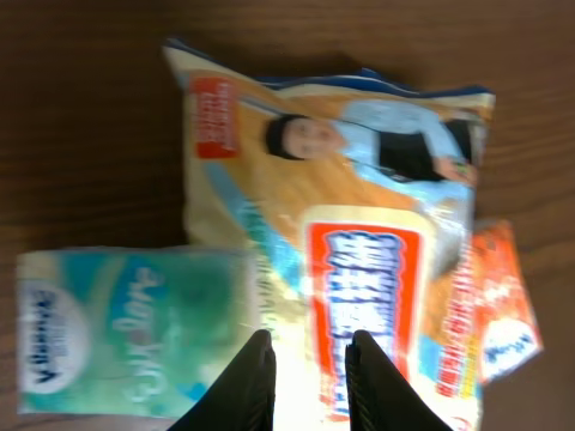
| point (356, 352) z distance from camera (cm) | 8.2 |
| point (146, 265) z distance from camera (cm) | 12.7 |
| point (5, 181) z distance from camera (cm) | 14.5 |
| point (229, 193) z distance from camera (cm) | 14.3 |
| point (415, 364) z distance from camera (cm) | 16.0 |
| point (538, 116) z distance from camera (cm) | 23.7 |
